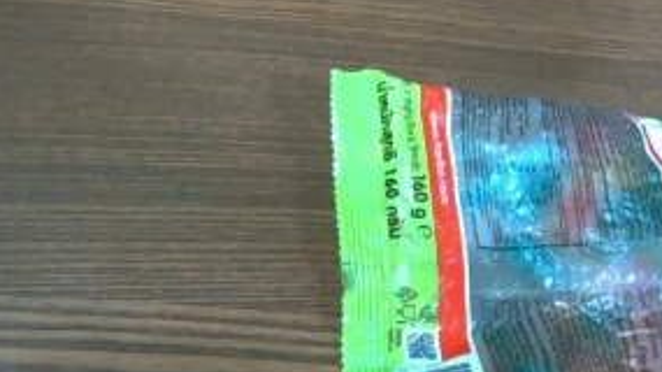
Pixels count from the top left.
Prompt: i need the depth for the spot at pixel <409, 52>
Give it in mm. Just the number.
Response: 298

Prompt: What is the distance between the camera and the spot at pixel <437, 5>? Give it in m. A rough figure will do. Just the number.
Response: 0.32

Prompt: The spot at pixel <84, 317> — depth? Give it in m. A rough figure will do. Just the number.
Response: 0.20

